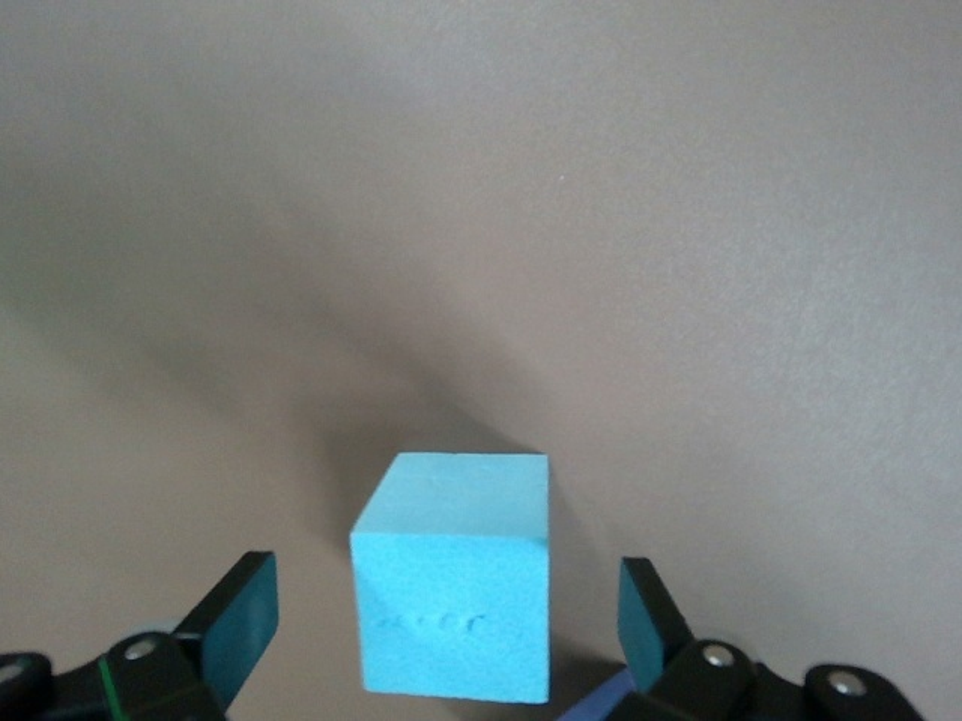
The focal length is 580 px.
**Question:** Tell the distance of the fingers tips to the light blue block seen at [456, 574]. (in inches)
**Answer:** The gap is 0.2 in.

